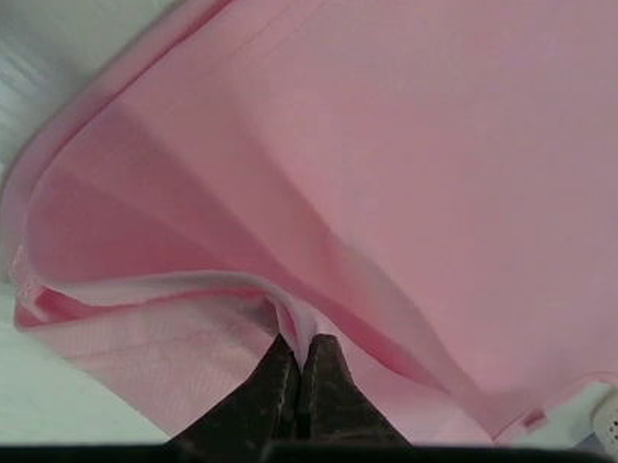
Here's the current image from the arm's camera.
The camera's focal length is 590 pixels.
<question>From where this photo was taken, how far away is point (323,121), in inches? Just the number.</question>
<answer>7.9</answer>
<question>Distance of point (288,30) relative to point (269,374), in inches? Just the number.</question>
<answer>4.1</answer>
<question>Point (269,374) or point (168,240), which one's closer?</question>
<answer>point (269,374)</answer>
<question>From the camera, how far is point (61,407), in inches? Just the number.</question>
<answer>9.2</answer>
<question>Which one is deeper in the image, point (288,30) or point (578,315)?</question>
<answer>point (578,315)</answer>
